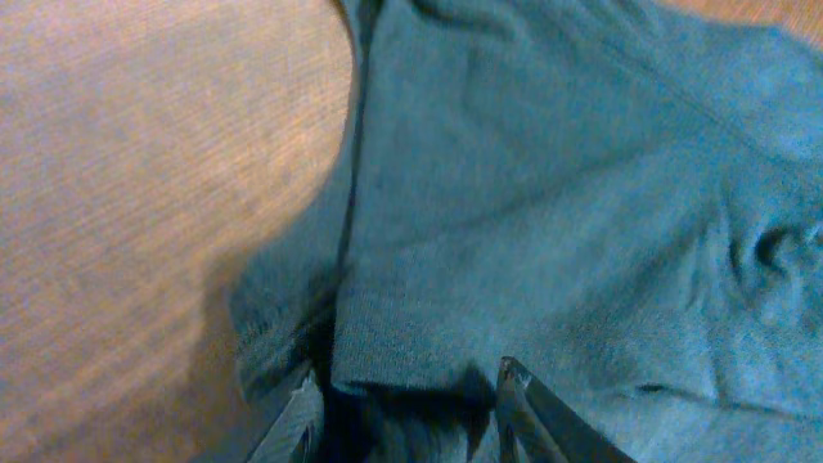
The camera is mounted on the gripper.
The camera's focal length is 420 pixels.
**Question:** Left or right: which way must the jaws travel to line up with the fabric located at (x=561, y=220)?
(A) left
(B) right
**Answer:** B

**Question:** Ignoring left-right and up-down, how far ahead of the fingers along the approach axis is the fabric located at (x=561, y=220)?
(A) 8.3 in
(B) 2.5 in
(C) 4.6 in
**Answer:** B

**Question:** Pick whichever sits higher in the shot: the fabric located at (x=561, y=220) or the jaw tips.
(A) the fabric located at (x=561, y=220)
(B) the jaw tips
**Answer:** A

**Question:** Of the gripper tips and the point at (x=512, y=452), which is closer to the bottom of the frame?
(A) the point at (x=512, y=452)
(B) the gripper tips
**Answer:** A

